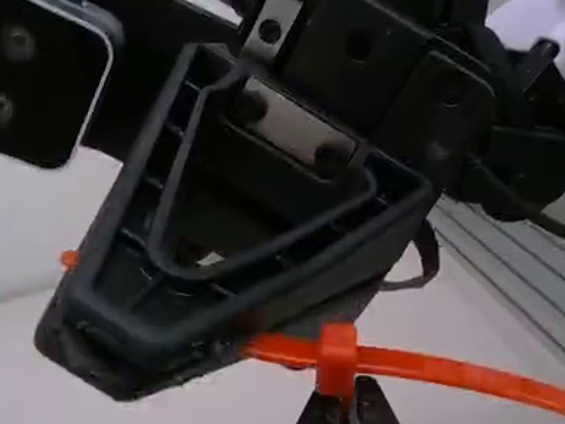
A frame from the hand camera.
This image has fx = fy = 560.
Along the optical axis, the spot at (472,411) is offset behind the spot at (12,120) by 36 centimeters.
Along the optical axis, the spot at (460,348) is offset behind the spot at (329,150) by 47 centimeters.
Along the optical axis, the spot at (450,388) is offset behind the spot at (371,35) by 41 centimeters.
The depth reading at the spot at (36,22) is 14 centimeters.
